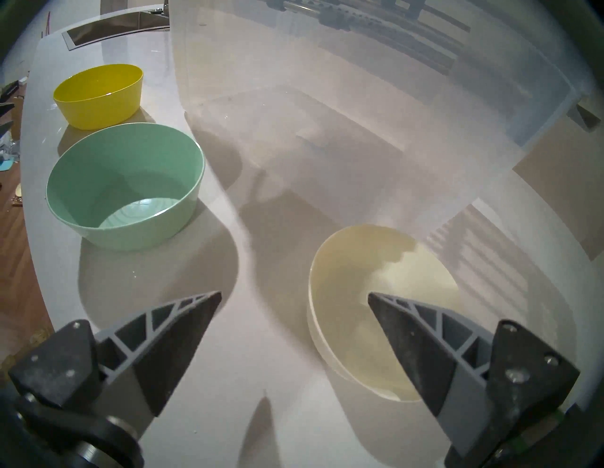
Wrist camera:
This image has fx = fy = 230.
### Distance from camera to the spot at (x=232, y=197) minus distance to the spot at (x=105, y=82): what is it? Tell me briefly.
-3.4 centimetres.

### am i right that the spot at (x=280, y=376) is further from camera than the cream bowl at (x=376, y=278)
no

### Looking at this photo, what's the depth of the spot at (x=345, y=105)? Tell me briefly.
The camera is 15.1 centimetres from the spot at (x=345, y=105).

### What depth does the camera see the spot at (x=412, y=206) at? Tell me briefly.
I'd estimate 16.6 centimetres.

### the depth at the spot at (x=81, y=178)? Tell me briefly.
Roughly 16.3 centimetres.

